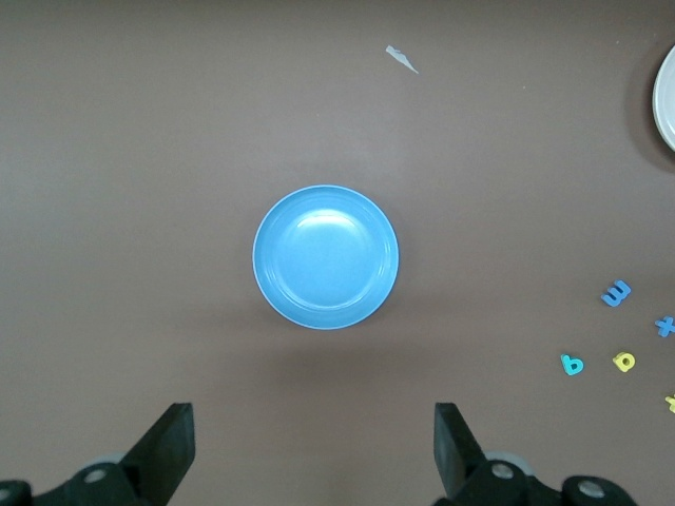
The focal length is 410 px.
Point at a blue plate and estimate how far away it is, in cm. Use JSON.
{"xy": [324, 247], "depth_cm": 56.9}
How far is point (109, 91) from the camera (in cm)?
55.1
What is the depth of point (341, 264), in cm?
57.2
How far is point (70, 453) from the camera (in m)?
0.601
